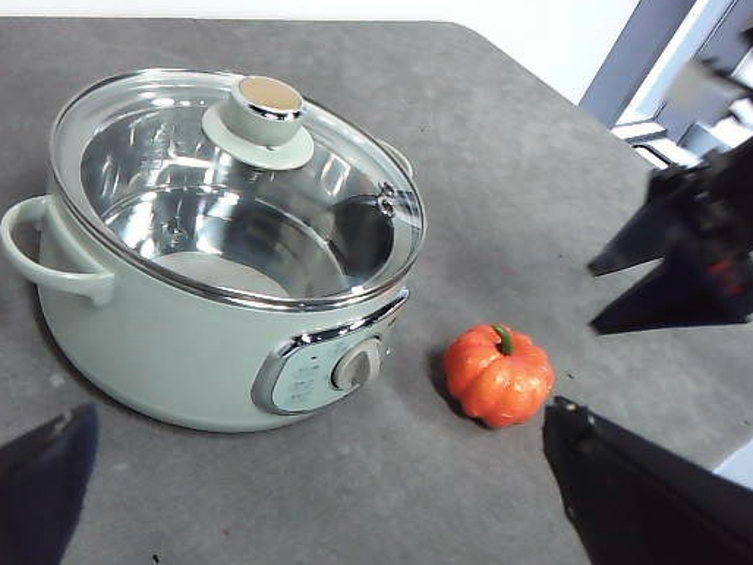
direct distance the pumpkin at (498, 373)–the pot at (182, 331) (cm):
25
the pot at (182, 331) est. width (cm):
22
